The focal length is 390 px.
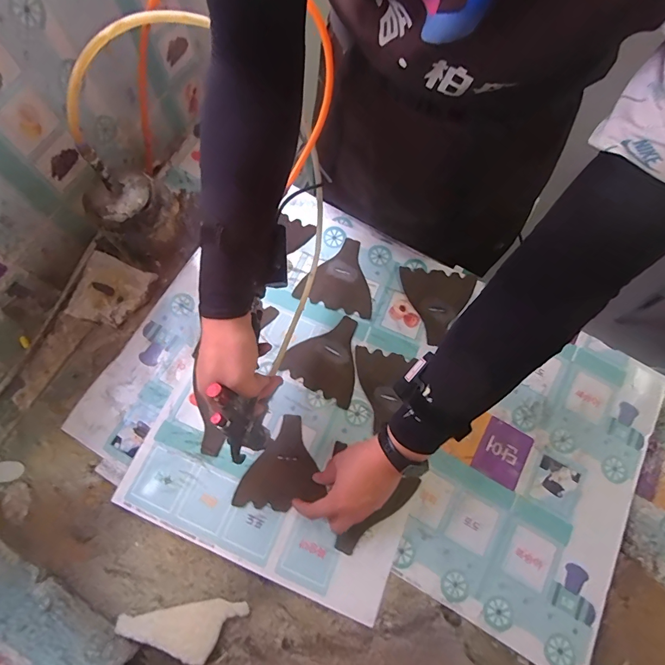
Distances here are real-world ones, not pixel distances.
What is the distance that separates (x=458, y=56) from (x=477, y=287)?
15.83 inches

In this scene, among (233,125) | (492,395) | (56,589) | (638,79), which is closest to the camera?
(638,79)

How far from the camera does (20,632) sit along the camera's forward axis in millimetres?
441

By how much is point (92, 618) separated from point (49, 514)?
14.3 centimetres

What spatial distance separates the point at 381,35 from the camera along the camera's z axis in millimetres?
324

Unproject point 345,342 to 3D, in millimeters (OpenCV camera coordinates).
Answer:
(20, 15, 598)

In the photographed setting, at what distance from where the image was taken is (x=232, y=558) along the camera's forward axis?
0.50 m

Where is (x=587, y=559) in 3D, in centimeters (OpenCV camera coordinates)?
(35.6, 31.7, 53.8)

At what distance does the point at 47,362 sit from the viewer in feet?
1.88

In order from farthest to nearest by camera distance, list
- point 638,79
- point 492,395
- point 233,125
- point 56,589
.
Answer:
point 56,589 → point 492,395 → point 233,125 → point 638,79

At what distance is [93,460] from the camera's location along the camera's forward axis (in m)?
0.54

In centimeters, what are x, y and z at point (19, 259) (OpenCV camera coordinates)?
(-42.9, -10.0, 52.9)

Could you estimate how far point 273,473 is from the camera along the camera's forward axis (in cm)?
54.0

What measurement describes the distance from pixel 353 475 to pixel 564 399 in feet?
1.23

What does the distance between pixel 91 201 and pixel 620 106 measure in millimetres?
578

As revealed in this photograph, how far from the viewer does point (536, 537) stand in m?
0.54

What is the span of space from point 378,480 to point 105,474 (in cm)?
37.4

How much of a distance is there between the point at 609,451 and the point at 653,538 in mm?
129

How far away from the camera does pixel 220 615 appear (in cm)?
48.9

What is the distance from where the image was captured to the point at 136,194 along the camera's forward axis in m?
0.52

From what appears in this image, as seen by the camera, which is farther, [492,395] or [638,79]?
[492,395]

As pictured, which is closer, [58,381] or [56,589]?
[56,589]

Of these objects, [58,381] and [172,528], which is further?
[58,381]
